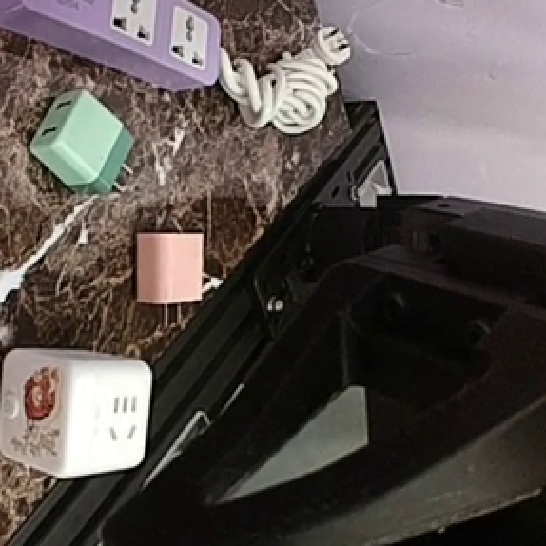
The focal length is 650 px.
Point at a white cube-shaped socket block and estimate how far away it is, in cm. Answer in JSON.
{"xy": [73, 406], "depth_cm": 29.4}
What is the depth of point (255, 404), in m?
0.112
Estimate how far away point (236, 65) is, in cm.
42.5
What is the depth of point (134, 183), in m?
0.388
